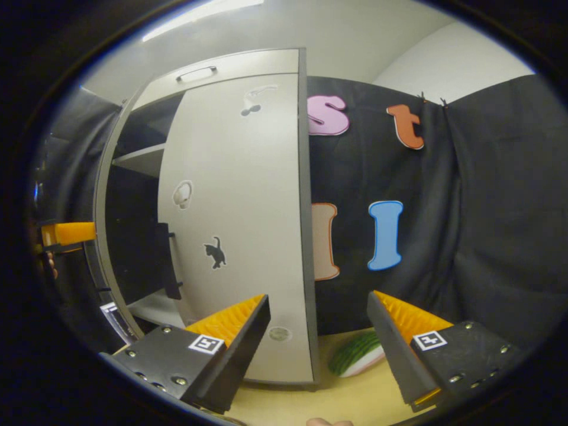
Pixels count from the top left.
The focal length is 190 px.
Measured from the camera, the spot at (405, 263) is 0.670 metres away.
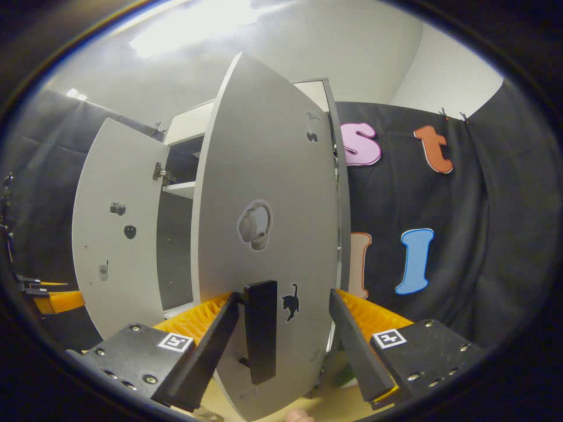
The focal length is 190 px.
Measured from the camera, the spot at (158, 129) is 0.885 metres away.
